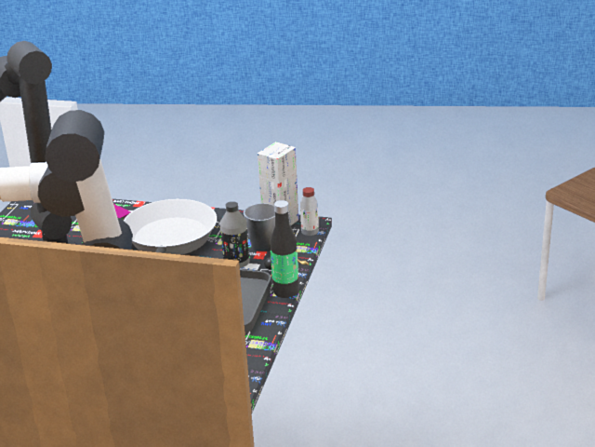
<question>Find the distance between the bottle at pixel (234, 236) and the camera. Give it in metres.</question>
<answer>Around 2.38 meters.</answer>
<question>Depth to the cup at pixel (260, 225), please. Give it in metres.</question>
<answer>Maybe 2.44 meters.</answer>
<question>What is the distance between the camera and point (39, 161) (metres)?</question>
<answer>Close to 2.33 meters.</answer>
